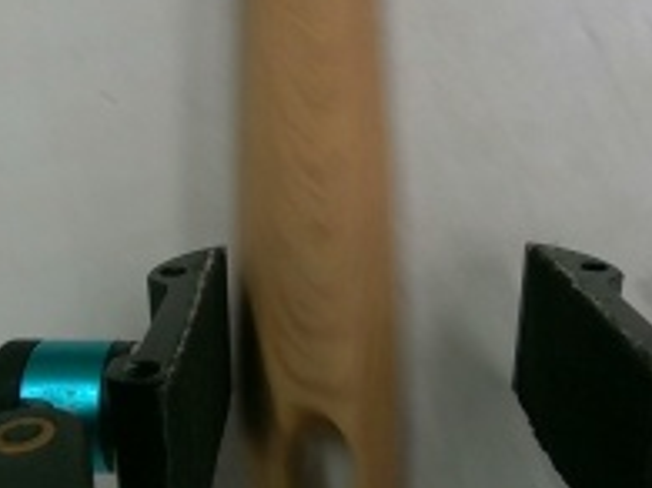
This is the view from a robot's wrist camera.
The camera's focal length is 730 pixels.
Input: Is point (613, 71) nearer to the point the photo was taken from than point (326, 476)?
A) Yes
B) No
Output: B
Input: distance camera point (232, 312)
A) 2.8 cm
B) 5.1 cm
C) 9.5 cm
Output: C
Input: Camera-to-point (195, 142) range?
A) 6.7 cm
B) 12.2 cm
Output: B
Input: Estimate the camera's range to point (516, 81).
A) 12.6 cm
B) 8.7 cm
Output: A
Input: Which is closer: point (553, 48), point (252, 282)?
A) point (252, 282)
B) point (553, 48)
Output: A
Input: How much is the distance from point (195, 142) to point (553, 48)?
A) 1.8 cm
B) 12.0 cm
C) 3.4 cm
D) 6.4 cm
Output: D
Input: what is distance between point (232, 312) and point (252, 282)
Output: 0.7 cm
